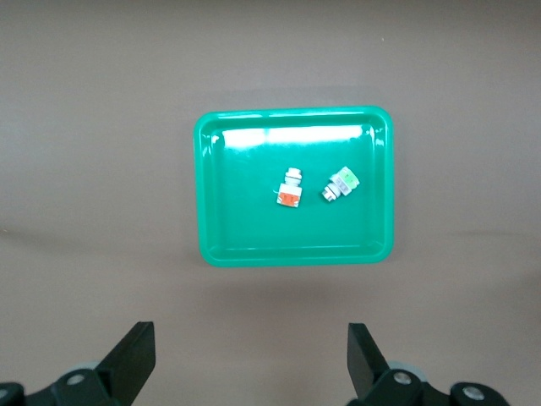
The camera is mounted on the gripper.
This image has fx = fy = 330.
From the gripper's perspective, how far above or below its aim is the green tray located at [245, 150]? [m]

up by 0.125

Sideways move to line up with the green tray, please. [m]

left by 0.039

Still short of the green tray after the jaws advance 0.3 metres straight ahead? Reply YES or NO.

YES

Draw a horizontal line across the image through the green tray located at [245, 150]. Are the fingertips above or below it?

below

